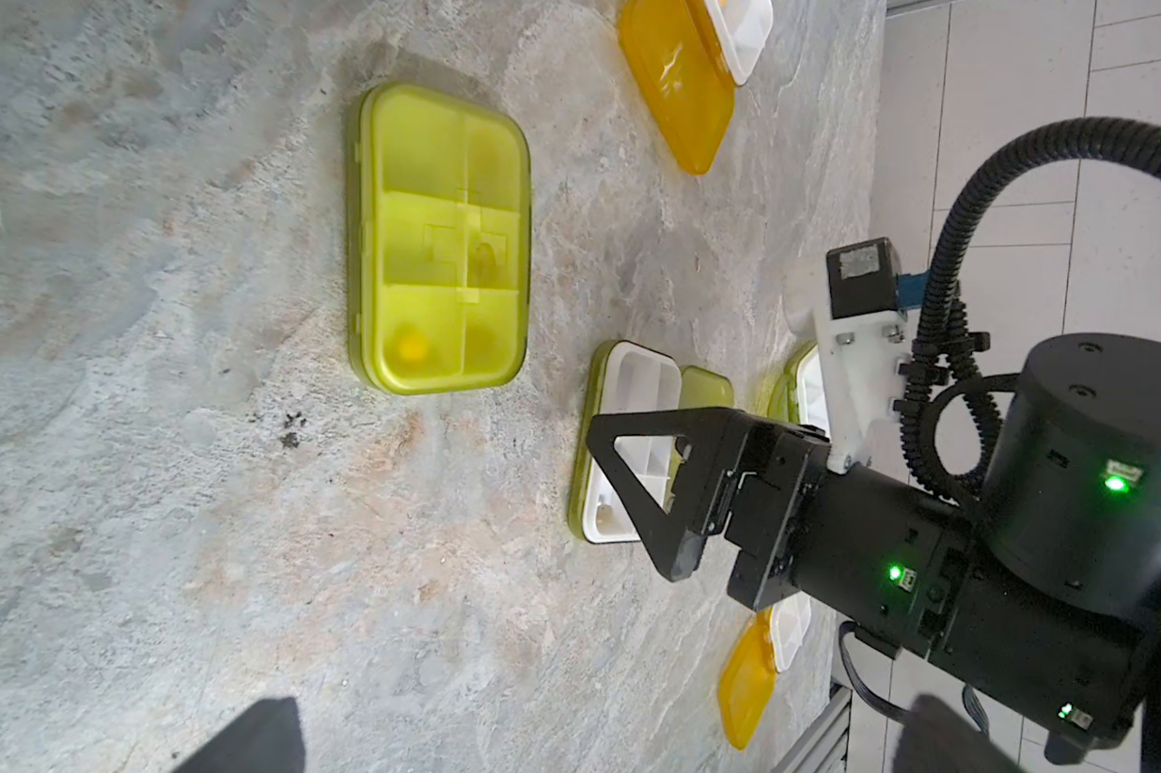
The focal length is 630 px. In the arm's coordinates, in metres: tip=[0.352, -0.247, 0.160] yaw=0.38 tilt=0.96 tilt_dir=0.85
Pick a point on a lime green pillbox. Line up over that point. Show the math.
Lime green pillbox: at (438, 237)
Going straight down, the gripper lands at: (213, 523)
Error right in the picture ≈ 0.063 m
Error up in the picture ≈ 0.079 m
Picture right, in the arm's axes = (cos(yaw), sin(yaw)) = (cos(0.38), sin(0.38)) = (0.929, 0.371)
Picture up, in the arm's axes = (-sin(yaw), cos(yaw)) = (-0.371, 0.929)
Move = error right × picture right + error up × picture up = 0.063 × (0.929, 0.371) + 0.079 × (-0.371, 0.929) = (0.029, 0.097) m
Target = tip + move = (0.352, -0.247) + (0.029, 0.097) = (0.381, -0.150) m
Length of the move = √(0.029² + 0.097²) = 0.101 m
Lined up before moving (within 0.02 m)? 0.101 ≥ 0.02, so no
